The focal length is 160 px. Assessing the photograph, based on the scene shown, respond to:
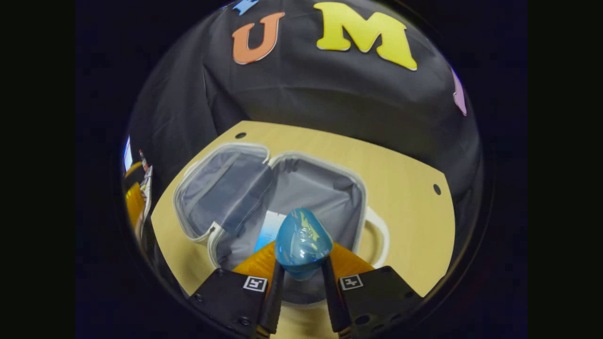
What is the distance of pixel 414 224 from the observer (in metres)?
0.26

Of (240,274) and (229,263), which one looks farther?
(229,263)

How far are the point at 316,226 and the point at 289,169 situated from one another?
0.28 meters

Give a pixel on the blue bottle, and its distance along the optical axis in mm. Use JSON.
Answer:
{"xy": [302, 245], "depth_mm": 94}

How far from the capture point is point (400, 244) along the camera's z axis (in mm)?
233

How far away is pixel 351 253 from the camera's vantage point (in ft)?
0.33

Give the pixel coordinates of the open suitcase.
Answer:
(360, 206)

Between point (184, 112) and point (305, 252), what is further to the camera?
point (184, 112)

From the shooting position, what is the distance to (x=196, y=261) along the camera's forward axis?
0.24 m

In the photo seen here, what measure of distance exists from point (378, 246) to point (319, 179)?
0.23 metres

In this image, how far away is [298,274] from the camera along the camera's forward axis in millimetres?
97

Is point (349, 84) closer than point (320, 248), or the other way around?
point (320, 248)

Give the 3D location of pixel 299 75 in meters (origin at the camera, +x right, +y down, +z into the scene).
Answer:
(-0.015, -0.427, 0.459)

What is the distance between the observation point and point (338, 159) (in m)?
0.44

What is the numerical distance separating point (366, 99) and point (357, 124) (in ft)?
0.40

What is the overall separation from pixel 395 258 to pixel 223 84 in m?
1.06

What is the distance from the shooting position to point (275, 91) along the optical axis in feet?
1.81

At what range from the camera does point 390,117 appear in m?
0.42

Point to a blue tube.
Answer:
(269, 231)

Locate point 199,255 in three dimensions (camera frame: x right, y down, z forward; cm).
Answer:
(-26.6, 24.4, 25.1)
